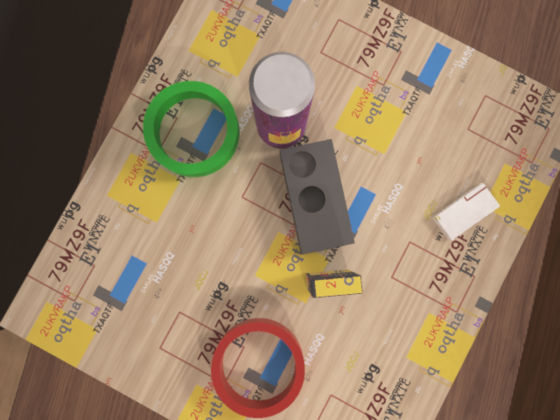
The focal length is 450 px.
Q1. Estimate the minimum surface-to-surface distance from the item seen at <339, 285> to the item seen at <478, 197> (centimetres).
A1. around 10.6 cm

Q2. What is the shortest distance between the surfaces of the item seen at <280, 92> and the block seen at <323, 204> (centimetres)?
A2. around 0.5 cm

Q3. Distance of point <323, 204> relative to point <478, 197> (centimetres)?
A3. around 16.4 cm

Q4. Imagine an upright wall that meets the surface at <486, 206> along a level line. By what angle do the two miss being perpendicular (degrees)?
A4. around 0 degrees

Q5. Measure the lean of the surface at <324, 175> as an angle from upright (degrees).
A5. around 90 degrees

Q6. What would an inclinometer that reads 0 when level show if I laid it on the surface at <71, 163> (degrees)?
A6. around 90 degrees

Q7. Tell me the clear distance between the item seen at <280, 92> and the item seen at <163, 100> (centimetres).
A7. around 1.9 cm

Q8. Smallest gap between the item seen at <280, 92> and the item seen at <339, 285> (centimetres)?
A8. around 13.5 cm

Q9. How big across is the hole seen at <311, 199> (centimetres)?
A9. around 2.7 cm

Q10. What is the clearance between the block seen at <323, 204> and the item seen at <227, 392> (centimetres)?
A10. around 7.6 cm

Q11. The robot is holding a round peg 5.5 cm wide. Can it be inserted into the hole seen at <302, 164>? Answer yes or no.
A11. no

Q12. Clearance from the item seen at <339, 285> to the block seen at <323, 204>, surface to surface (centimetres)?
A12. around 2.1 cm

